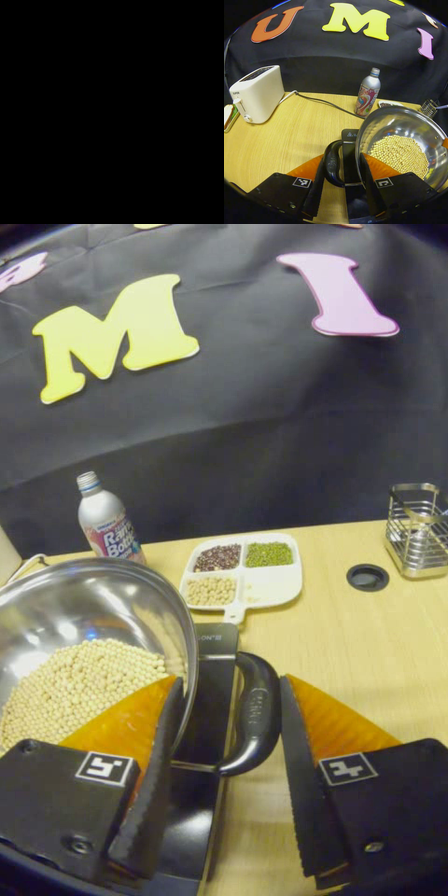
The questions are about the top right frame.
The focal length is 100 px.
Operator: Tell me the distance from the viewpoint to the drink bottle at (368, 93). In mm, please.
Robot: ~275 millimetres
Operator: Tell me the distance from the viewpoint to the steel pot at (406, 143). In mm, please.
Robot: ~215 millimetres
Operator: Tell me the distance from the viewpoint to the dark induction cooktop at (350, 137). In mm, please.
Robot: ~208 millimetres
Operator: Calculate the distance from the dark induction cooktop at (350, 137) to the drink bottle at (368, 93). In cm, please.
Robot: ~15 centimetres
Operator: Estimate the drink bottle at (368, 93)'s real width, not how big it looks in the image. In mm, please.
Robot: ~56 millimetres
